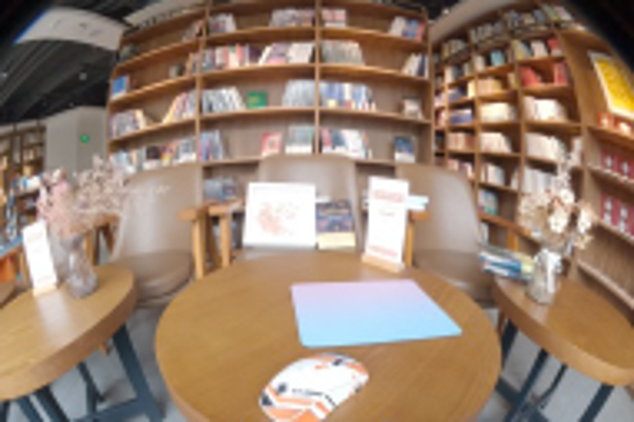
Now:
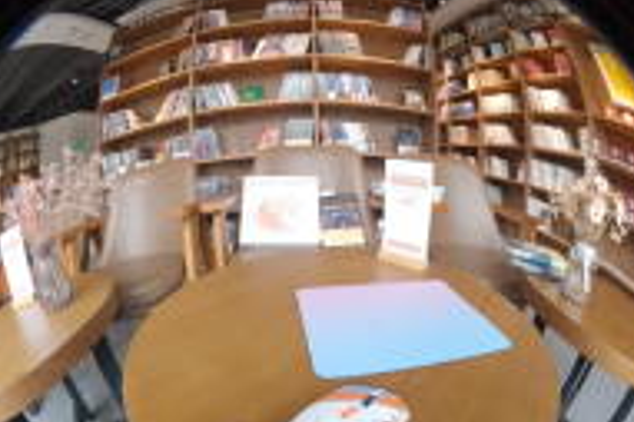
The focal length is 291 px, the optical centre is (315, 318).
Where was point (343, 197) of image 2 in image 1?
[338, 204]
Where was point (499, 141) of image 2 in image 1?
[495, 148]
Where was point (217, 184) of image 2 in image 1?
[221, 185]
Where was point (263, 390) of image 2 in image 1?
[264, 354]
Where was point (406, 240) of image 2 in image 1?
[385, 246]
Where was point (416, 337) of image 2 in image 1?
[381, 322]
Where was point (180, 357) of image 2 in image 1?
[201, 332]
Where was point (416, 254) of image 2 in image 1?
[393, 258]
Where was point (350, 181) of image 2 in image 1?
[344, 188]
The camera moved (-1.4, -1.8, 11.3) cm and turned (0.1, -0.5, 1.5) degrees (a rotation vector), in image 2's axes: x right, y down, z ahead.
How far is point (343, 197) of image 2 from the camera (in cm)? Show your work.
Match in image 1: (338, 204)
Lens distortion: too large to triangulate
Estimated depth ≈ 103.3 cm
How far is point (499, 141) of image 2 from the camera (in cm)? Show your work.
Match in image 1: (495, 148)
Lens distortion: too large to triangulate
Estimated depth ≈ 200.0 cm
